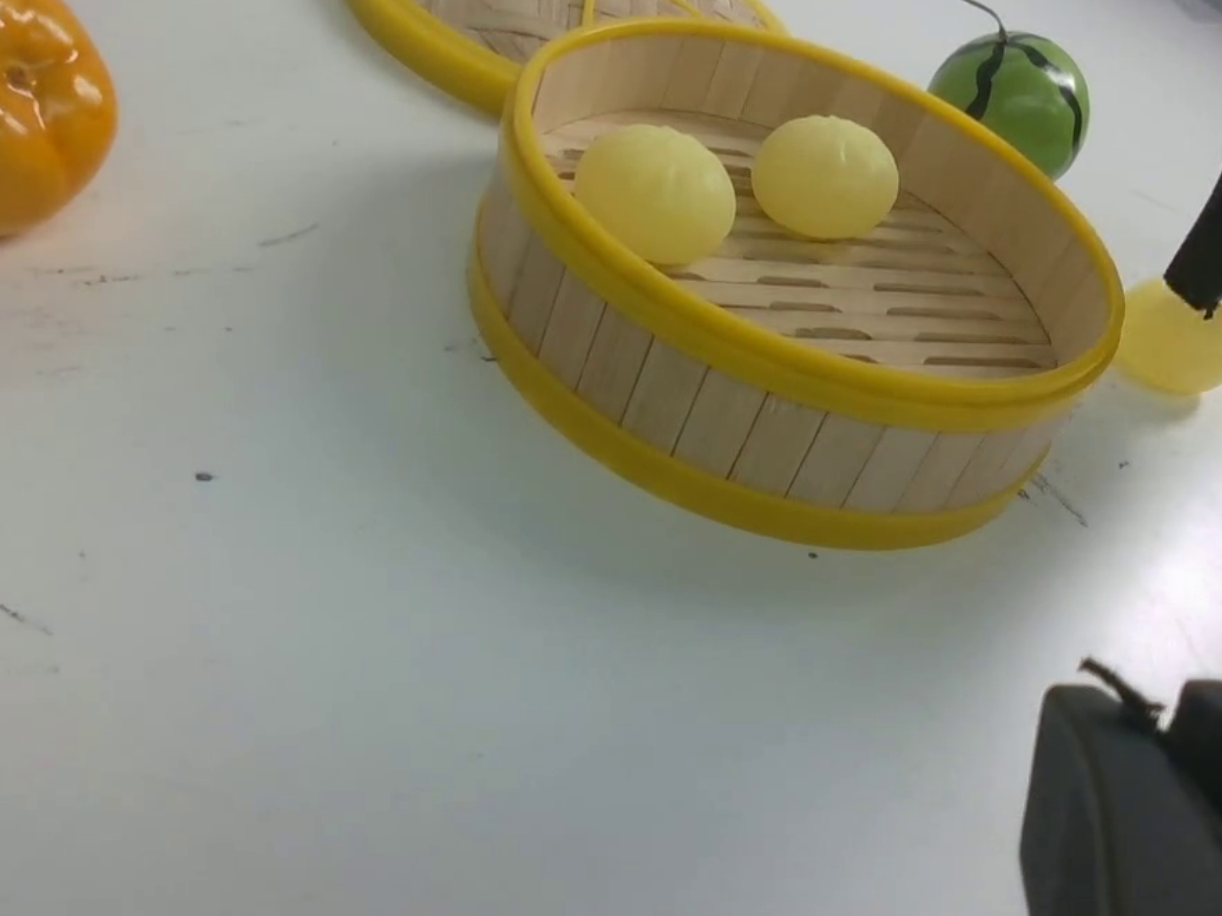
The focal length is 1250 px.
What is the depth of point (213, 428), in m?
0.347
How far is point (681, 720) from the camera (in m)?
0.324
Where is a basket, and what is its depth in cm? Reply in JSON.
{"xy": [822, 386], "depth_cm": 34.6}
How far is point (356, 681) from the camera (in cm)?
30.3
